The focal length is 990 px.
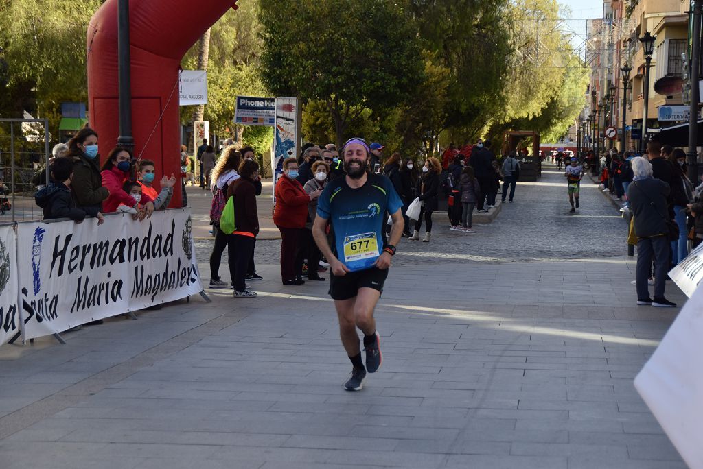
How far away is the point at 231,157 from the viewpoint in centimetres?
1340

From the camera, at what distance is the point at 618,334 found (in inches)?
357

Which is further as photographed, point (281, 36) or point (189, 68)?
point (189, 68)

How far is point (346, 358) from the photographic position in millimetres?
8008

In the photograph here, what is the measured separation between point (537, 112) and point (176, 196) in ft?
143

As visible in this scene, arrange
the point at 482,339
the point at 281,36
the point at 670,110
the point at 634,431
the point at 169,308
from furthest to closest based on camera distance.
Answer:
the point at 281,36, the point at 670,110, the point at 169,308, the point at 482,339, the point at 634,431

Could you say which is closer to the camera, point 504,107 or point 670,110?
point 670,110

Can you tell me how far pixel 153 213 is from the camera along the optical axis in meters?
10.2

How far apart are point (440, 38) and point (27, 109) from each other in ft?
48.2

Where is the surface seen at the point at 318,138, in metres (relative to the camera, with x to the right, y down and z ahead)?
(-1.01, -2.92, 30.02)

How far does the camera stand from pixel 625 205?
83.4ft

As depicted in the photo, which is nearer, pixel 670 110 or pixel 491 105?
pixel 670 110

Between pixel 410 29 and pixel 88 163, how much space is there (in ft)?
59.5

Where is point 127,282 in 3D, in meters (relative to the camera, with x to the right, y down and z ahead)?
(-2.22, 0.47, 9.83)

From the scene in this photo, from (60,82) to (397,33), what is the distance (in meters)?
11.4

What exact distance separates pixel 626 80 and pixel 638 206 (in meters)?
37.7

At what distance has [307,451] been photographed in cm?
541

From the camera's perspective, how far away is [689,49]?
24266 millimetres

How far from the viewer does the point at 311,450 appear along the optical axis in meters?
5.44

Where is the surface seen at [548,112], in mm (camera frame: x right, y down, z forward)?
(14034, -8744, 70750)

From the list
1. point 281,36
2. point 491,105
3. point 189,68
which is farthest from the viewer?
point 491,105

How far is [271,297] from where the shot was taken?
11.5 meters

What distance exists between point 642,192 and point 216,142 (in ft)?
154
